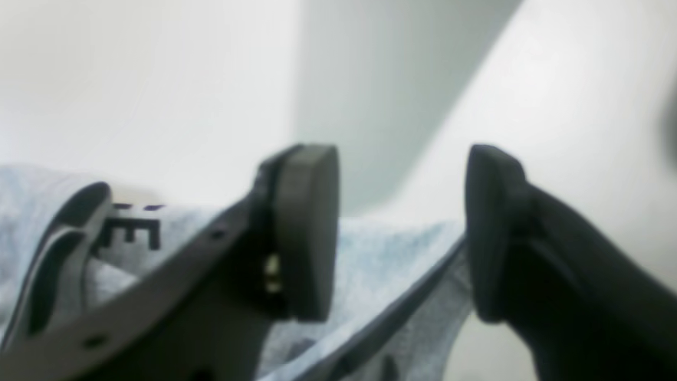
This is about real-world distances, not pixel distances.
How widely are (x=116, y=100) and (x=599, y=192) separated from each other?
0.976 ft

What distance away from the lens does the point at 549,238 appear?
0.072 metres

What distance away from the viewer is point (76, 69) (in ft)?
0.995

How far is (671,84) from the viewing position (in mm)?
211

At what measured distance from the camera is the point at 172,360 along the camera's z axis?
6.5 cm

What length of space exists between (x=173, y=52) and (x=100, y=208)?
10.9 centimetres

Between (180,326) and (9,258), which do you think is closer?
(180,326)

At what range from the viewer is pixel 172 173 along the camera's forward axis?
0.889 feet

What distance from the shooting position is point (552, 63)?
0.754 ft

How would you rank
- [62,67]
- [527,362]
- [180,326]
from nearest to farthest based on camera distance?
[180,326] < [527,362] < [62,67]

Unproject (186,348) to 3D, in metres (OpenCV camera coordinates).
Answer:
(-0.023, 0.024, 0.068)

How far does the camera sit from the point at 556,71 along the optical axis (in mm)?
228

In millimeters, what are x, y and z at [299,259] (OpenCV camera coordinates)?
(-8, 15, 92)

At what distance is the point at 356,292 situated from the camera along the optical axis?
0.725ft

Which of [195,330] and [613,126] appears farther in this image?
[613,126]

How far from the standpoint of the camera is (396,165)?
0.239 meters

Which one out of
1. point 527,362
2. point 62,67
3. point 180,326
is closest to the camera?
point 180,326

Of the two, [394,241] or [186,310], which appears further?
[394,241]

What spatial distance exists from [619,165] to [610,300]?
0.633 ft

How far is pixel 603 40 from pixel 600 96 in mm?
35

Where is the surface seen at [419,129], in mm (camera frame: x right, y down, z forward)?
(47, -35, 240)

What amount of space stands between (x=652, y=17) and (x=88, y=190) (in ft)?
1.070
